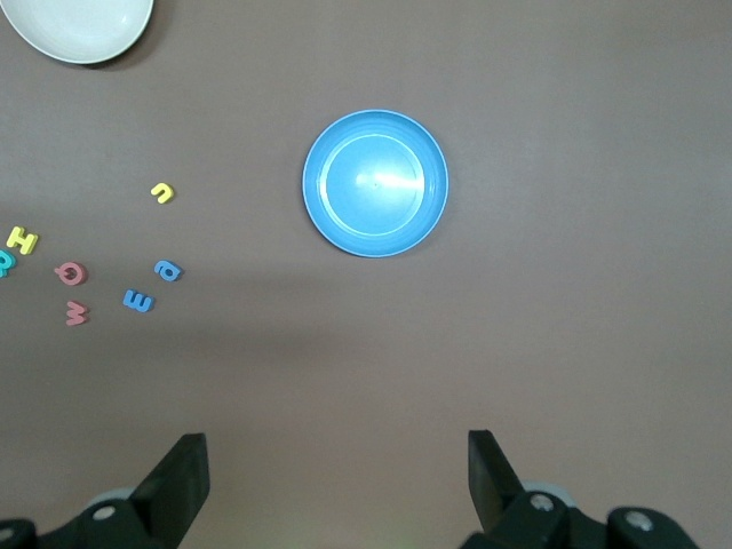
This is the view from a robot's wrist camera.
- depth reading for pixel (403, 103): 61.0 centimetres
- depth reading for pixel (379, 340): 65.1 centimetres
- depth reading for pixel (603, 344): 65.9 centimetres
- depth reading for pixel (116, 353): 64.6 centimetres
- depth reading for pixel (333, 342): 65.1 centimetres
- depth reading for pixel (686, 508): 69.7 centimetres
